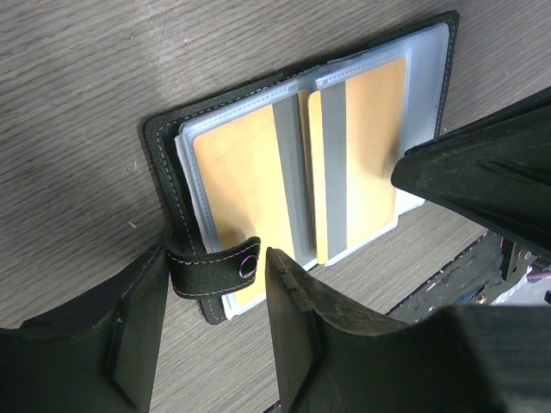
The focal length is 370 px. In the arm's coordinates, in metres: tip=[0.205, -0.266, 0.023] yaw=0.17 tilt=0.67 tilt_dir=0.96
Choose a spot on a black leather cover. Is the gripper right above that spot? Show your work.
Black leather cover: at (219, 277)
Where the gripper would land: (213, 253)
Offset right in the image ≈ -0.003 m
Offset up in the image ≈ -0.005 m
Image right, in the arm's axes = (cos(yaw), sin(yaw)) = (cos(0.17), sin(0.17)) = (0.986, 0.169)
Image up, in the arm's axes = (-sin(yaw), cos(yaw)) = (-0.169, 0.986)
Move = offset right × image right + offset up × image up = -0.003 × (0.986, 0.169) + (-0.005) × (-0.169, 0.986) = (-0.002, -0.005) m
Goal = tip + move = (0.205, -0.266) + (-0.002, -0.005) = (0.203, -0.271) m
Distance to move = √((-0.002)² + (-0.005)²) = 0.005 m
Lined up (within 0.02 m)? 0.005 < 0.02, so yes
